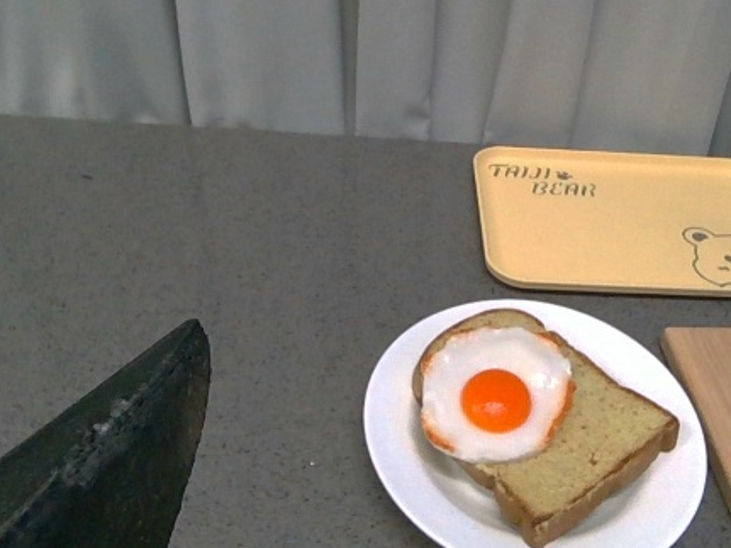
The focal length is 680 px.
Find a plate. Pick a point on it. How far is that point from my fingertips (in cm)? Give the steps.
Where the fingertips would meet: at (484, 365), depth: about 10.2 cm
Plate: at (638, 525), depth: about 35.6 cm
Forward = object depth - fingertip depth = 35.6 - 10.2 = 25.4 cm
Right of the fingertips: about 10.4 cm
Down from the fingertips: about 13.9 cm
Straight-line distance = sqrt(forward^2 + right^2 + down^2) = sqrt(25.4^2 + 10.4^2 + 13.9^2) = 30.8 cm
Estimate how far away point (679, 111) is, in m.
0.74
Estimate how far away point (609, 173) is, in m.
0.72
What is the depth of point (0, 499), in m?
0.06
